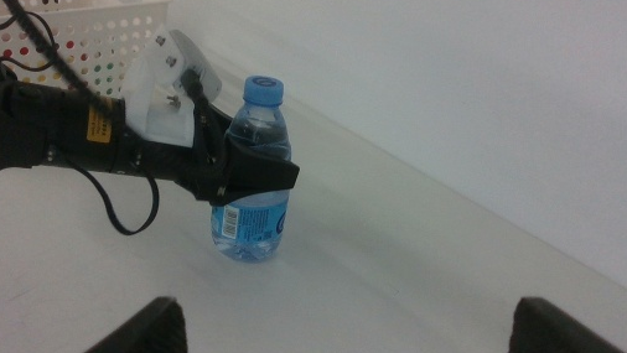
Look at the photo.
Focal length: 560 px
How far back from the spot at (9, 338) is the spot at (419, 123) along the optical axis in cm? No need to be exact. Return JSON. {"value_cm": 31}
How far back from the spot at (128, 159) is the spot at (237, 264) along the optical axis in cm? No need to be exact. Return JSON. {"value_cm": 11}
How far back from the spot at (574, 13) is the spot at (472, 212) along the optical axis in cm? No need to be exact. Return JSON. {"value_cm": 12}
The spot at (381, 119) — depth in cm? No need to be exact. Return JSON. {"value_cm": 73}
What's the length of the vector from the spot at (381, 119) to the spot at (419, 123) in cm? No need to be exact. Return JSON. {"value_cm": 6}
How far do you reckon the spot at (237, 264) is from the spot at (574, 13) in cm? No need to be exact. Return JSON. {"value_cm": 40}
